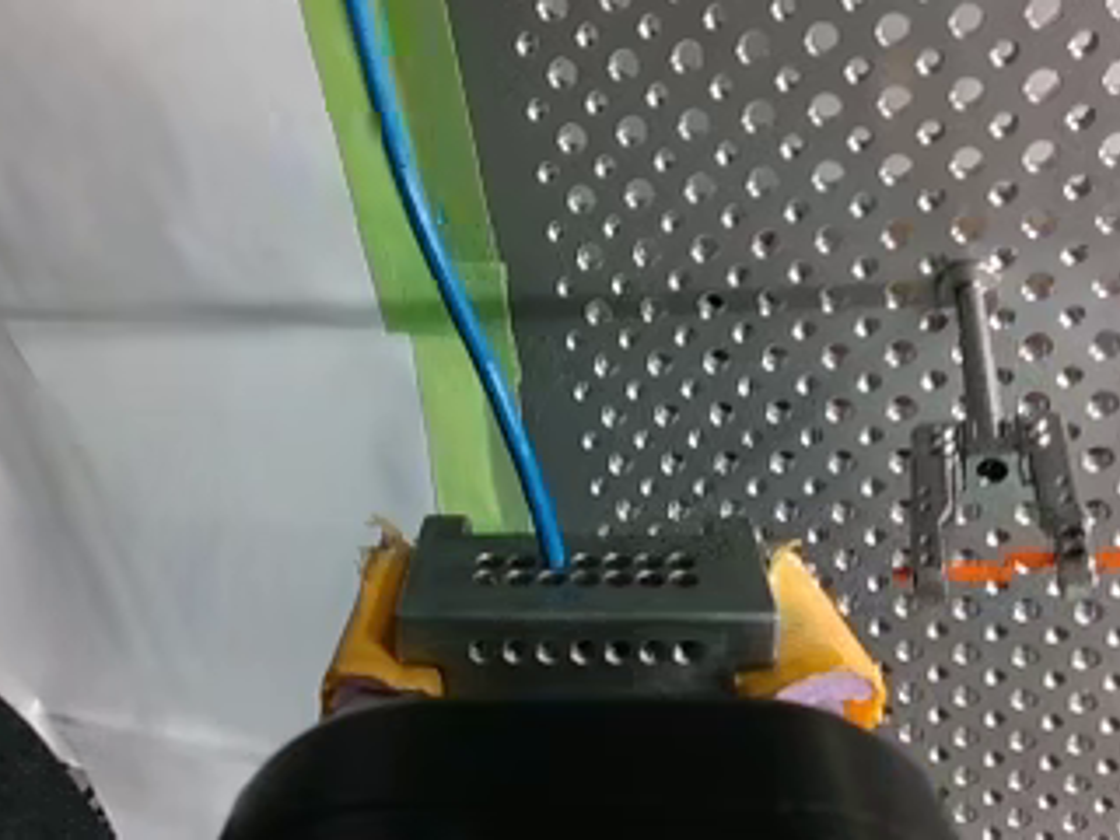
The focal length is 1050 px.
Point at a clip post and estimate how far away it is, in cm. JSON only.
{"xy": [978, 355], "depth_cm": 27.7}
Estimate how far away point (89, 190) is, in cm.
41.1
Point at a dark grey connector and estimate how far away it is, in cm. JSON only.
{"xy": [586, 586], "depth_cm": 12.5}
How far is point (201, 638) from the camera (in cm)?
52.2
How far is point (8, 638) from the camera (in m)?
0.578
